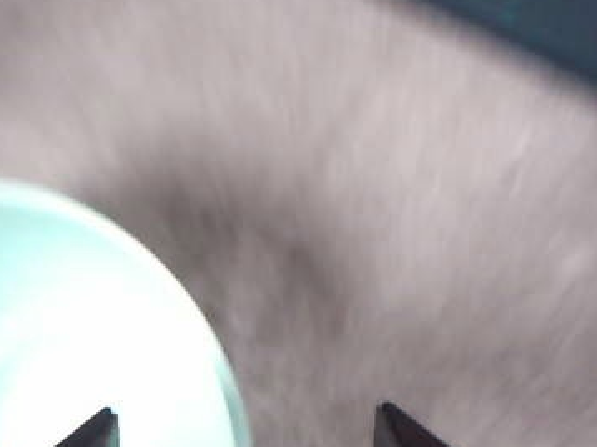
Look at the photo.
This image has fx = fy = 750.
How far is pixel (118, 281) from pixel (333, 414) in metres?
0.067m
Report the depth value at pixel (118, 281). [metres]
0.199m
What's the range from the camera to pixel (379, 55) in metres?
0.202m
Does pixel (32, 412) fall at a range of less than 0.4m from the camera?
Yep
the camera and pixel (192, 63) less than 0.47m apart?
Yep
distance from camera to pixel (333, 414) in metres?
0.190m
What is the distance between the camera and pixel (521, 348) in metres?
0.186m
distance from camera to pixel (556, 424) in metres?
0.182m
